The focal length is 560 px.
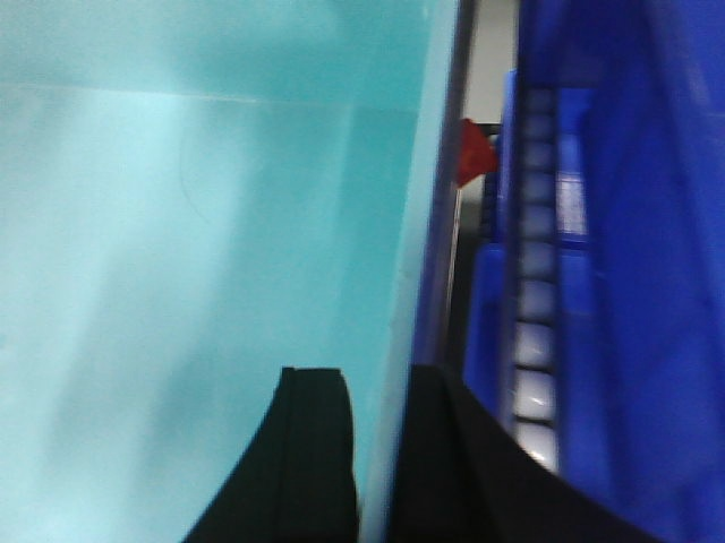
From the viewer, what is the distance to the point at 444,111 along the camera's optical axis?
6.19 inches

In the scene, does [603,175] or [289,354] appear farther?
[603,175]

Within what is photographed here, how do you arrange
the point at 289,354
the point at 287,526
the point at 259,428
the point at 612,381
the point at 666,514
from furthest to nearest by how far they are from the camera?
the point at 612,381, the point at 666,514, the point at 289,354, the point at 259,428, the point at 287,526

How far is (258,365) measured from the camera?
0.202 metres

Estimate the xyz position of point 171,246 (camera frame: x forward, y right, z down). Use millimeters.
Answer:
(208, -70, -3)

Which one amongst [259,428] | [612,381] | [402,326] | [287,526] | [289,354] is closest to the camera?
[287,526]

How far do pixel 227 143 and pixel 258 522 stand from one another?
0.562 feet

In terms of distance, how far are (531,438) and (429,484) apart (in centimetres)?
32.0

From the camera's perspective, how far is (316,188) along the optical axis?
212mm

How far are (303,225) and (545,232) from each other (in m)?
0.312

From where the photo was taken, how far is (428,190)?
0.482ft

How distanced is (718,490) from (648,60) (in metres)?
0.252

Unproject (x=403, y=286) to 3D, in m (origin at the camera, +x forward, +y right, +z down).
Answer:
(0.136, 0.010, 0.008)

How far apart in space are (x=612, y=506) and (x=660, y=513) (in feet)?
0.261

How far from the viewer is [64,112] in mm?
231

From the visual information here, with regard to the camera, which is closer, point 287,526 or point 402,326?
point 287,526

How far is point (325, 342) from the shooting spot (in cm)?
20.5

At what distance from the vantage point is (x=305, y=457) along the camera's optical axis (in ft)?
0.280

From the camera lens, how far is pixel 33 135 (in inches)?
9.05

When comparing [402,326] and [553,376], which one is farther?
[553,376]

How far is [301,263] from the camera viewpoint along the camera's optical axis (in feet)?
0.674

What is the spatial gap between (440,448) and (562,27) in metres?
0.493

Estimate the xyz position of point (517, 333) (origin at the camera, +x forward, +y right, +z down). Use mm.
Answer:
(412, 114, 59)
